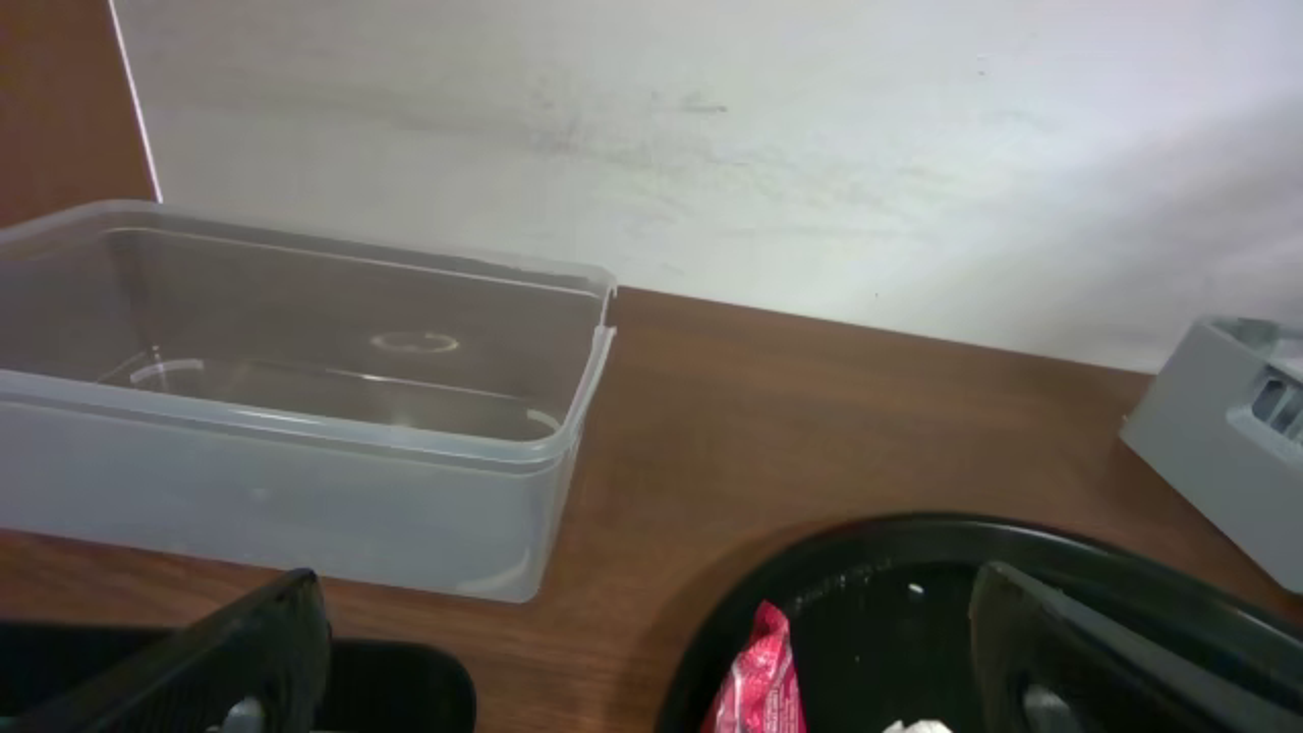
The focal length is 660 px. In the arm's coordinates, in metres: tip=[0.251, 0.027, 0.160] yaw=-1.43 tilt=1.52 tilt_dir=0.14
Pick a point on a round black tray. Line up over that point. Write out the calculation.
Round black tray: at (870, 583)
Where the gripper would land: below the picture
Offset right in the picture ≈ 0.132 m
Offset up in the picture ≈ 0.171 m
Picture right, in the arm's axes = (cos(yaw), sin(yaw)) = (cos(-1.43), sin(-1.43)) = (0.140, -0.990)
Picture up, in the arm's axes = (-sin(yaw), cos(yaw)) = (0.990, 0.140)
Move = offset right · picture right + offset up · picture up = 0.132 · (0.140, -0.990) + 0.171 · (0.990, 0.140) = (0.188, -0.107) m
Goal = tip + move = (0.251, 0.027) + (0.188, -0.107) = (0.439, -0.080) m
Length of the move = √(0.188² + (-0.107)²) = 0.216 m
Lined up to begin with (within 0.02 m)? 0.216 ≥ 0.02, so no
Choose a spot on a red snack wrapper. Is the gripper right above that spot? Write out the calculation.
Red snack wrapper: at (758, 701)
Where the gripper would land: below the picture
Offset right in the picture ≈ 0.056 m
Offset up in the picture ≈ 0.079 m
Picture right, in the arm's axes = (cos(yaw), sin(yaw)) = (cos(-1.43), sin(-1.43)) = (0.140, -0.990)
Picture up, in the arm's axes = (-sin(yaw), cos(yaw)) = (0.990, 0.140)
Move = offset right · picture right + offset up · picture up = 0.056 · (0.140, -0.990) + 0.079 · (0.990, 0.140) = (0.086, -0.044) m
Goal = tip + move = (0.251, 0.027) + (0.086, -0.044) = (0.337, -0.017) m
Length of the move = √(0.086² + (-0.044)²) = 0.097 m
Lined up (within 0.02 m)? 0.097 ≥ 0.02, so no
